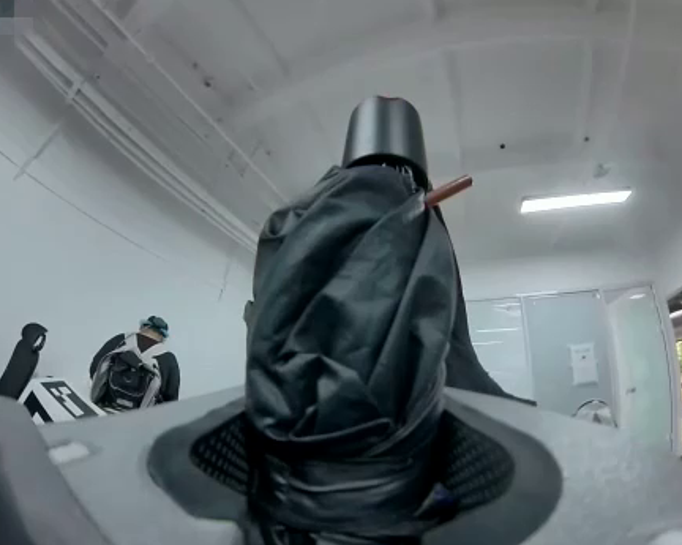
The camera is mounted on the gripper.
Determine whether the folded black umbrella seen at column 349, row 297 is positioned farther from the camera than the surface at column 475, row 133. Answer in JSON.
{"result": false}
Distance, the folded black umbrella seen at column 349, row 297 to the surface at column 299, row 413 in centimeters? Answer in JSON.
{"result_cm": 4.2}
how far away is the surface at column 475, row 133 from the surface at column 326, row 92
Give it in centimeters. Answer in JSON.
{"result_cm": 175.4}
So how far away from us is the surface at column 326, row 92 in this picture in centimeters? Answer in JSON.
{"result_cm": 218.5}
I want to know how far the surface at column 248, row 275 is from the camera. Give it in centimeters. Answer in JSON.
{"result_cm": 352.5}
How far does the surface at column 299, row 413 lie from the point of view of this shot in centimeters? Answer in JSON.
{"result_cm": 7.2}
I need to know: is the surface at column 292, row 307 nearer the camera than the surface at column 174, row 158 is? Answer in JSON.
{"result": true}
